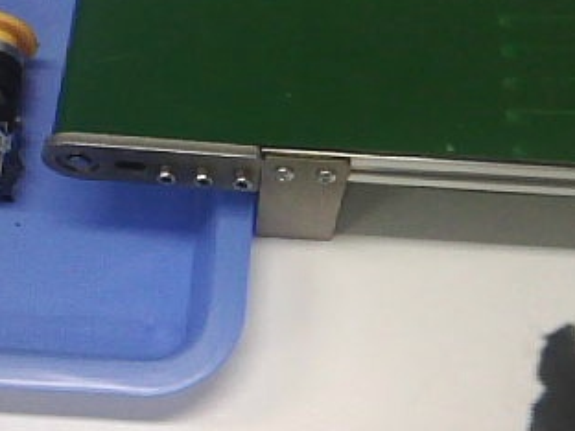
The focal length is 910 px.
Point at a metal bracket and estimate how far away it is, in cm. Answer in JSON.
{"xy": [301, 186], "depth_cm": 34.7}
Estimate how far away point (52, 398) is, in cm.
35.3
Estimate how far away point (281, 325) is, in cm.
37.3
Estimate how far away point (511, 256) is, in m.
0.394
